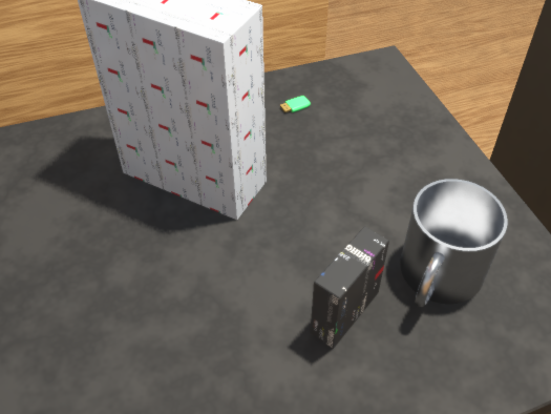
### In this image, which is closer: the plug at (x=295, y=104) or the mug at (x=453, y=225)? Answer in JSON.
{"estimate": "mug"}

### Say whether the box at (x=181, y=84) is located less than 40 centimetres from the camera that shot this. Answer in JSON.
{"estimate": false}

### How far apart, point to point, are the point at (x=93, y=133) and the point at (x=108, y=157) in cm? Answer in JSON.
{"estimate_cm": 4.7}

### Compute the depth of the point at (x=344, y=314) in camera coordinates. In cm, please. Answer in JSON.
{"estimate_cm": 55.3}

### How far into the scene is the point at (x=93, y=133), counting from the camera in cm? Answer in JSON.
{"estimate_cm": 77.4}

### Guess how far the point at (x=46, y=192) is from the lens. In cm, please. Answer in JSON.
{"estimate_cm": 71.1}

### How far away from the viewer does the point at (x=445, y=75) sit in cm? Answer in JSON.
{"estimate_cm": 238.4}

